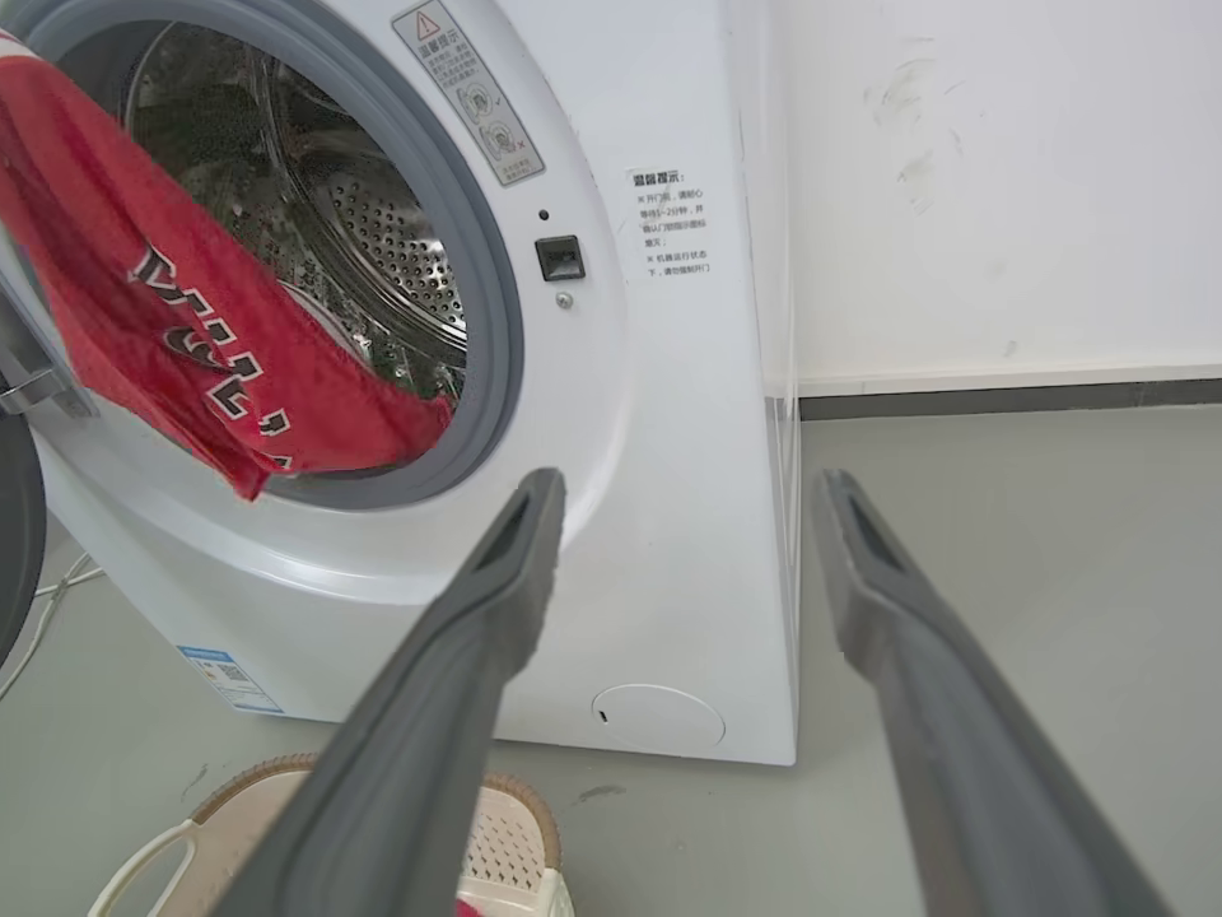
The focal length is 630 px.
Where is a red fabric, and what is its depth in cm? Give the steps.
Location: (157, 284)
Opposite edges: (70, 358), (199, 208)
Size in pixels = √((199 − 70)² + (358 − 208)²) = 198 px
True size ≈ 9.6 cm
Depth = focal length × true size ÷ size in pixels = 630 × 9.6 ÷ 198 = 30.5 cm
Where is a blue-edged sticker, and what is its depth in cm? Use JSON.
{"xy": [225, 676], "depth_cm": 63.4}
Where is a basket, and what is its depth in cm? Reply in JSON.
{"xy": [519, 836], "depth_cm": 45.6}
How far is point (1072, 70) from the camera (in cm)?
68.8
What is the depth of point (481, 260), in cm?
32.7
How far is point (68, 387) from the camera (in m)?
0.44
